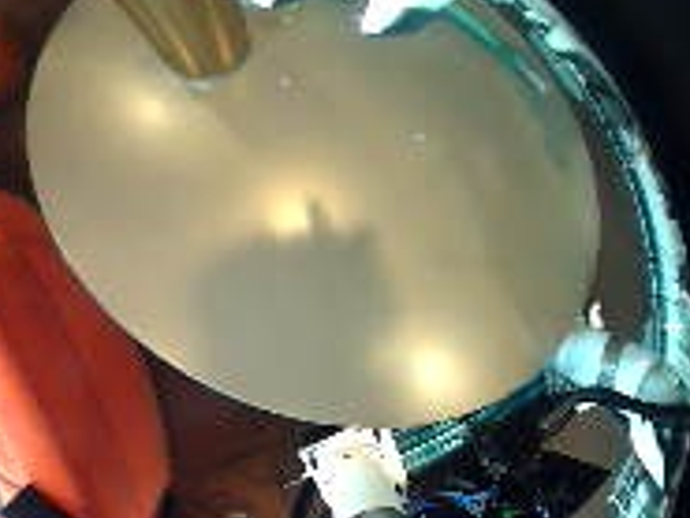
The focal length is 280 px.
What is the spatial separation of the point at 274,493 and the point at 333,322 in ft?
3.920

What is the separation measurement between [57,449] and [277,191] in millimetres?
715

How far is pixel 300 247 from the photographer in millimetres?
304

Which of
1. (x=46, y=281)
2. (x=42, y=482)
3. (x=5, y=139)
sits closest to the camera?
(x=42, y=482)

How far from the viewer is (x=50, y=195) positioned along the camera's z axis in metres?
0.234

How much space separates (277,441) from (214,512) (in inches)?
21.98

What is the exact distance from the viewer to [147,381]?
32.44 inches

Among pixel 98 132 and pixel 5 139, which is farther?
pixel 5 139

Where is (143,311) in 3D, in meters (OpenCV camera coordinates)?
(-0.220, 0.048, 0.256)

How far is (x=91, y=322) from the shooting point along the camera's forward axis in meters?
0.620

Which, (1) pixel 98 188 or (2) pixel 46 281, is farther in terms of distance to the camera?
(2) pixel 46 281

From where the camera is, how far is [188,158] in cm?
28.4

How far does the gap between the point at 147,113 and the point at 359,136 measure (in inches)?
9.42

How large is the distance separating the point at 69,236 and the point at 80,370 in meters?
0.545

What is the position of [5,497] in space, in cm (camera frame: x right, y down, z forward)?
(-141.6, 101.8, 24.9)

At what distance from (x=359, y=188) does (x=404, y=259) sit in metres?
0.086

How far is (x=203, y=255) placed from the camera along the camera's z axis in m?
0.279

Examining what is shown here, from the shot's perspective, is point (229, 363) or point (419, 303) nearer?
point (229, 363)

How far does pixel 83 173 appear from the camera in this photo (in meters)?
0.250

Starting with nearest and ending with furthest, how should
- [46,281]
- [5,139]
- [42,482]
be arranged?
[42,482], [46,281], [5,139]

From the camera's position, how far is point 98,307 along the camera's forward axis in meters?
0.699

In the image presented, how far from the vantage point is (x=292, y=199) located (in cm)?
30.6

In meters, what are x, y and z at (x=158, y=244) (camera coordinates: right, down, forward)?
(-0.196, -0.029, 0.268)
